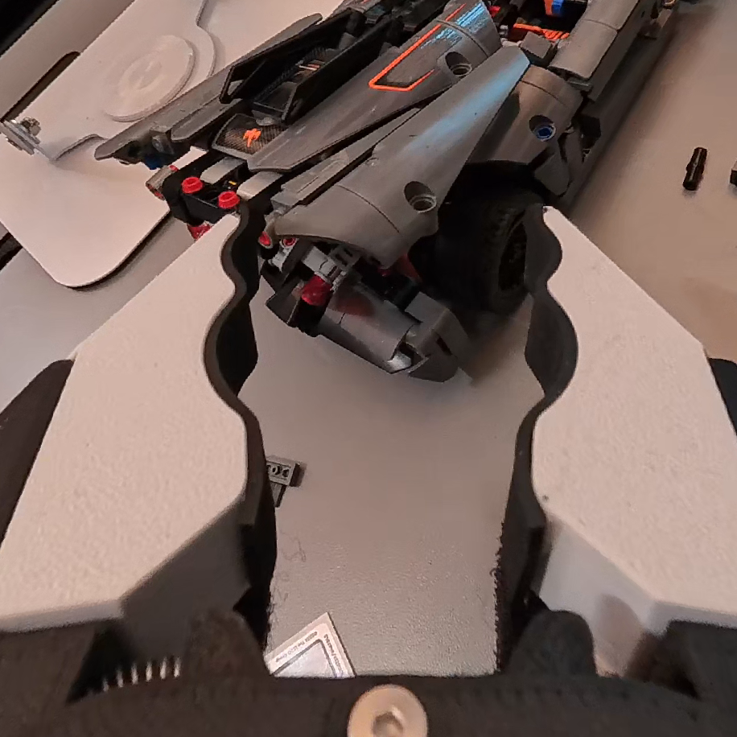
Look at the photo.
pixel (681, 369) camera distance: 88 mm
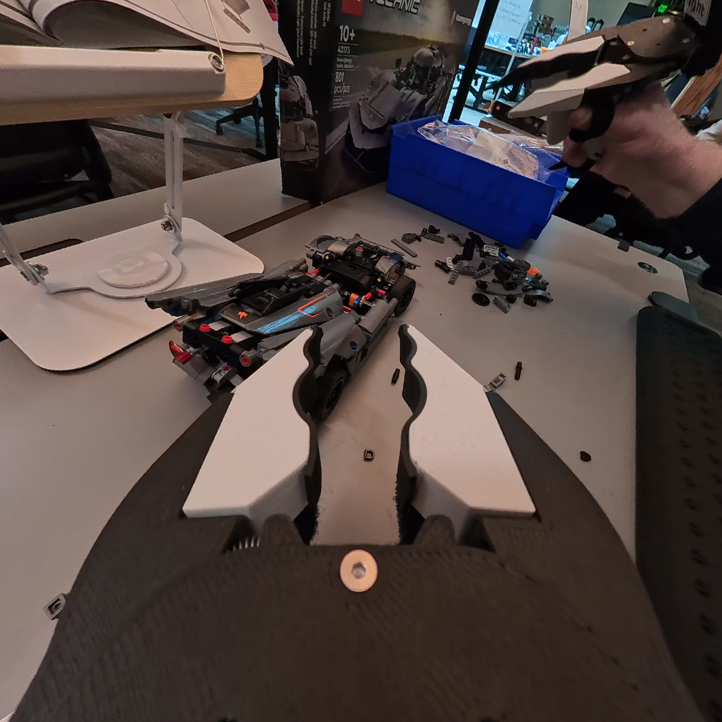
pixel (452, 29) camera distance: 509 mm
